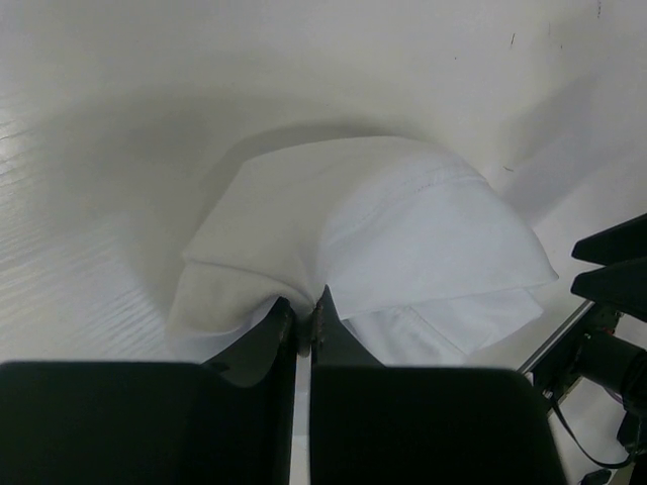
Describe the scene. A black two-fingered gripper pinches a folded white cloth over a pale, slightly shiny surface with a few small dark marks. Another black mechanical device, possibly a second gripper, is partly visible at the right edge, with a cable below it.
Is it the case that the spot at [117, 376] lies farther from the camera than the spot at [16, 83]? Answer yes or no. No
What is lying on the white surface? A folded white cloth
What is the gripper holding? A piece of white fabric
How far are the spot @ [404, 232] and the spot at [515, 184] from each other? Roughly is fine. The distance of the spot @ [404, 232] from the spot at [515, 184] is about 19 centimetres.
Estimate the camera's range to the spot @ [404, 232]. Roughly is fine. The depth of the spot @ [404, 232] is 20 centimetres.
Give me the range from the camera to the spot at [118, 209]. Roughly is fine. The spot at [118, 209] is at a depth of 17 centimetres.
